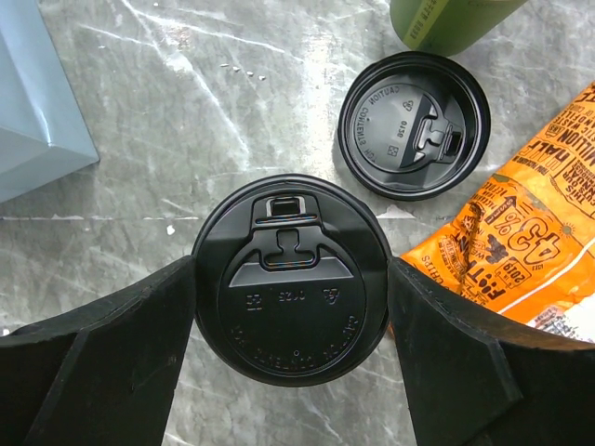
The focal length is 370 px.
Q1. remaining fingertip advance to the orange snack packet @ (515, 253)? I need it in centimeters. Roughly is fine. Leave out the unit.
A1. 5

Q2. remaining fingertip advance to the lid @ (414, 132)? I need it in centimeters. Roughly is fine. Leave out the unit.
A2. 12

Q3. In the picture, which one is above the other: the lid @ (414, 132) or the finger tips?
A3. The lid @ (414, 132).

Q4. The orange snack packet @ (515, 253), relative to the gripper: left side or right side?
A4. right

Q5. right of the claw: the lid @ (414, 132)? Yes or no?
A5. Yes.

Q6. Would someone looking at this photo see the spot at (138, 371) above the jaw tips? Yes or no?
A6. No.

